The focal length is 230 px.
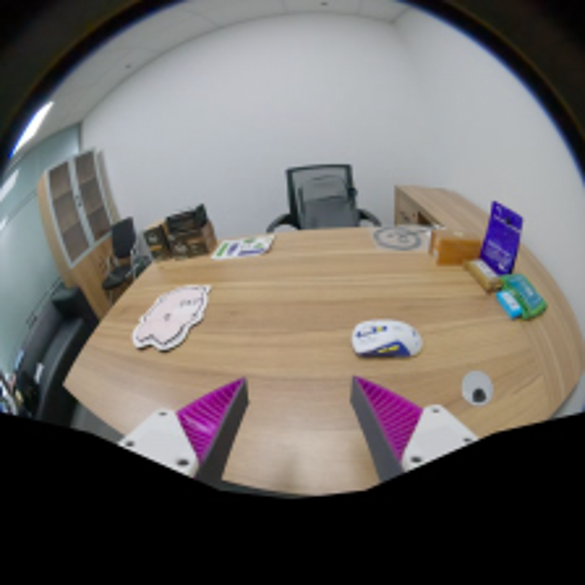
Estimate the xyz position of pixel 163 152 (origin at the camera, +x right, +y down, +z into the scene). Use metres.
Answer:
(-1.194, -1.281, 1.543)

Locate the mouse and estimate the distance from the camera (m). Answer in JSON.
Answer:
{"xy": [385, 335], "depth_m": 0.327}

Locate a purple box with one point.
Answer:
[502, 238]

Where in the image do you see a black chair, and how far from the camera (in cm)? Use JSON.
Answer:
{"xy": [319, 197], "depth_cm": 124.2}

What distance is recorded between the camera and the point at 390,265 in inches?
21.18

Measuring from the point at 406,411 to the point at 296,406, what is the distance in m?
0.22

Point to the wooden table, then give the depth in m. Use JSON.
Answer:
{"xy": [288, 301], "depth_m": 0.484}

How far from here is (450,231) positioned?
501mm

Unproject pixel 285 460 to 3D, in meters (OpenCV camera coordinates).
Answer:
(-0.009, 0.211, 0.227)

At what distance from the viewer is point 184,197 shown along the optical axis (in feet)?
5.91

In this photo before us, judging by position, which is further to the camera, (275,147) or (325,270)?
(275,147)

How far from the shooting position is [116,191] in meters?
1.78

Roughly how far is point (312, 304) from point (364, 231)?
0.40 meters

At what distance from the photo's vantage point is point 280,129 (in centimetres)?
140.0

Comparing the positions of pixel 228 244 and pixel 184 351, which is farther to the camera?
pixel 228 244

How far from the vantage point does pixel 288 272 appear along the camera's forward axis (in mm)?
575

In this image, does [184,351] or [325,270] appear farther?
[325,270]

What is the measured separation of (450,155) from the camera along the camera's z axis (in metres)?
1.20

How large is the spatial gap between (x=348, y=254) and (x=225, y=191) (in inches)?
60.68

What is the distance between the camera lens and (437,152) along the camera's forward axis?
1.26 meters

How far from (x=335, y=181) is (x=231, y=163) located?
3.039 ft
